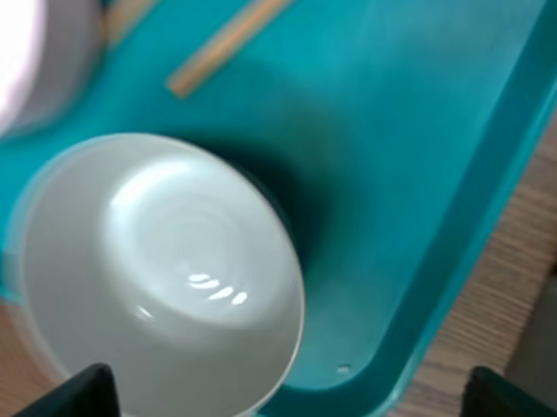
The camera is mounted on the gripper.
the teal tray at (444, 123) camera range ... 18.7 centimetres
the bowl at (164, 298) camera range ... 22.4 centimetres
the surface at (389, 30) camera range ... 18.4 centimetres
